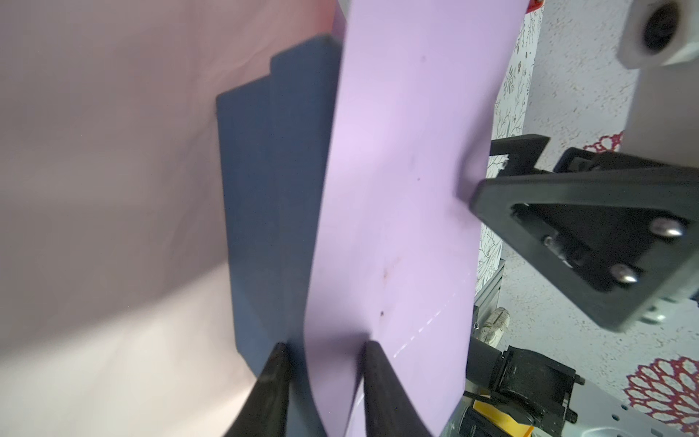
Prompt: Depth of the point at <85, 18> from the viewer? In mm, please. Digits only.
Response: 80

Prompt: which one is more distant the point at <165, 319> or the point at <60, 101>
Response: point at <165, 319>

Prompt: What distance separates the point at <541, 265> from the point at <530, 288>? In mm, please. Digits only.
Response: 653

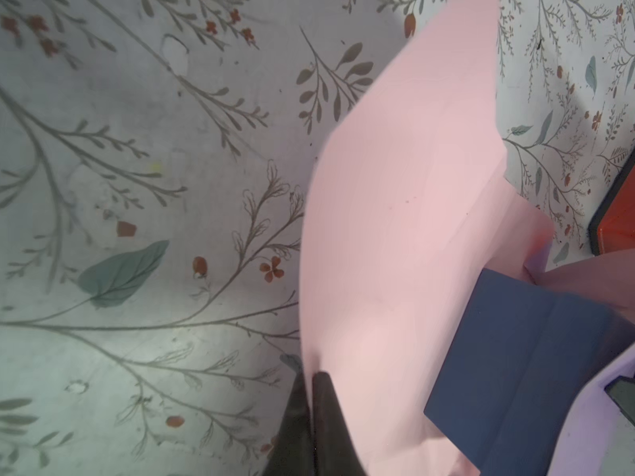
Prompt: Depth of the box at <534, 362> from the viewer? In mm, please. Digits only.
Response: 178

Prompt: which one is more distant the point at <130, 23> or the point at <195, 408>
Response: point at <195, 408>

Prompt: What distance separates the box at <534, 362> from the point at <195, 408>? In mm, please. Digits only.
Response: 208

